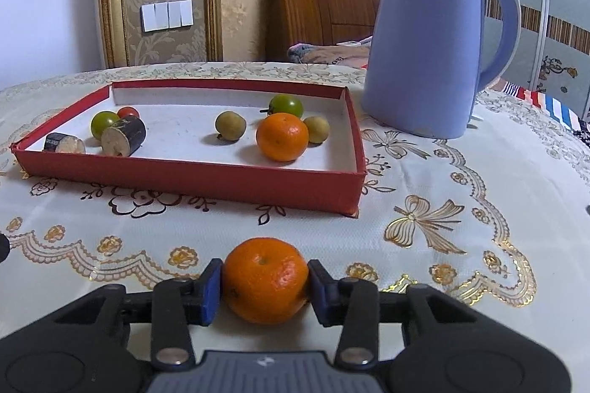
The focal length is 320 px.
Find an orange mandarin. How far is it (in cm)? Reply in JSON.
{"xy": [265, 279], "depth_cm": 11.8}
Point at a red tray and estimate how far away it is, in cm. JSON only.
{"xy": [198, 180], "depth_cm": 22.0}
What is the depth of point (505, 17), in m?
0.272
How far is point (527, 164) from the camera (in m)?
0.289
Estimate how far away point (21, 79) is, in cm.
74.2
